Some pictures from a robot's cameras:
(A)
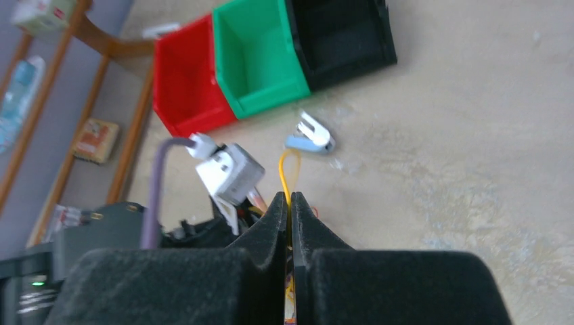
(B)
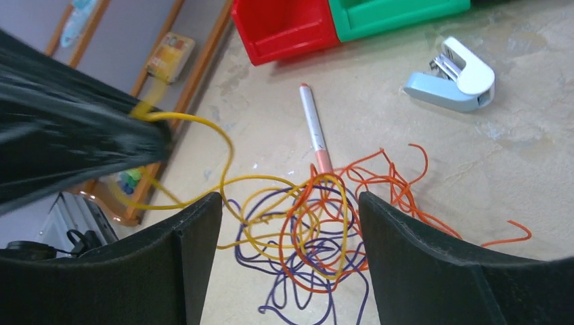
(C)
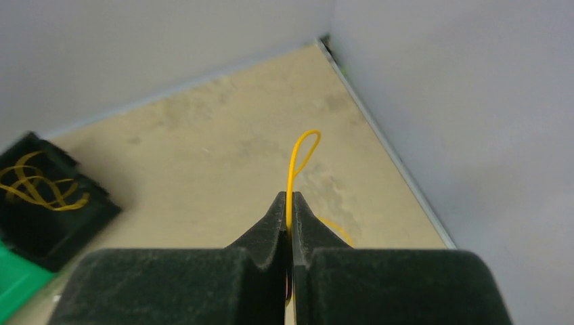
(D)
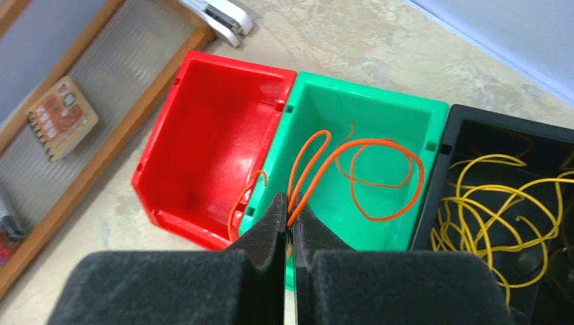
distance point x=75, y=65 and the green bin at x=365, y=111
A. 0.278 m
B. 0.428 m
B
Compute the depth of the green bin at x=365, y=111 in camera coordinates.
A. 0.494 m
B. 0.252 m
B
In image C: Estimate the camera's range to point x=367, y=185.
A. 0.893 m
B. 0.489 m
B
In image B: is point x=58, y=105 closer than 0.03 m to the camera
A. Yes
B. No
B
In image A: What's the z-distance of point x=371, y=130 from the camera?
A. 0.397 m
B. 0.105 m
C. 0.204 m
A
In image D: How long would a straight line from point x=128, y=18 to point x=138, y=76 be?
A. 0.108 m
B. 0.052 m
A
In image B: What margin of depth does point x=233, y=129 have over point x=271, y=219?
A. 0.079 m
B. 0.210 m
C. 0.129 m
A
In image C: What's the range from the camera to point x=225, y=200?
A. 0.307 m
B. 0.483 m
B
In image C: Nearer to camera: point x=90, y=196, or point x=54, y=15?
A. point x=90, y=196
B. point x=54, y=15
B
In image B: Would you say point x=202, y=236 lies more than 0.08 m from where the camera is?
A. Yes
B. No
A
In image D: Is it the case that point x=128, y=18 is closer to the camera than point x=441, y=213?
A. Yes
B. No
B
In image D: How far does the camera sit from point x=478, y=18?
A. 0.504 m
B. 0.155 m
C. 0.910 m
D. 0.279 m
D
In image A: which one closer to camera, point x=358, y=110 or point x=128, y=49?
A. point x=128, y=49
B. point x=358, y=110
B
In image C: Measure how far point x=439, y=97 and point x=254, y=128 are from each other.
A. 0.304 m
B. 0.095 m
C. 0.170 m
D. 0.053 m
A
